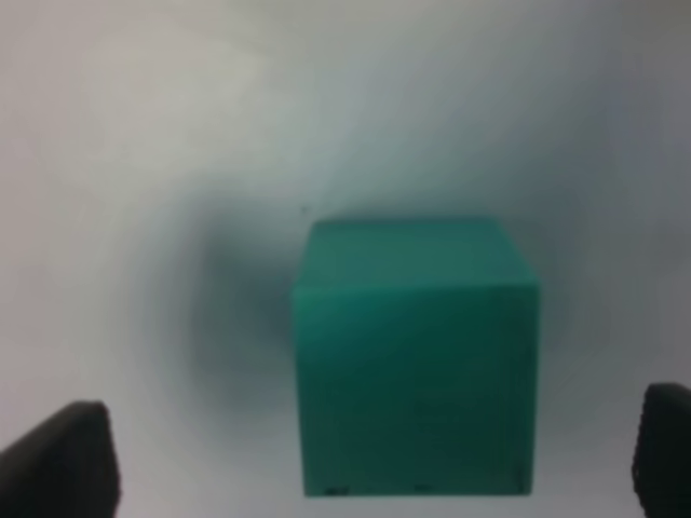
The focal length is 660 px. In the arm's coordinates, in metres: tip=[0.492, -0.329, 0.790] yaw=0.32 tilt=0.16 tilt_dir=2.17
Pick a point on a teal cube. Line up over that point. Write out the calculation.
Teal cube: pixel (416, 357)
Where the gripper would land: (361, 423)
Gap right in the picture ≈ 0.008 m
Gap up in the picture ≈ 0.017 m
Picture right, in the arm's axes = (cos(yaw), sin(yaw)) = (cos(0.32), sin(0.32)) = (0.949, 0.315)
Picture up, in the arm's axes = (-sin(yaw), cos(yaw)) = (-0.315, 0.949)
Move = gap right · picture right + gap up · picture up = 0.008 · (0.949, 0.315) + 0.017 · (-0.315, 0.949) = (0.002, 0.019) m
Target = tip + move = (0.492, -0.329) + (0.002, 0.019) = (0.494, -0.310) m
Length of the move = √(0.002² + 0.019²) = 0.019 m
Lined up already (within 0.02 m)? 0.019 < 0.02, so yes
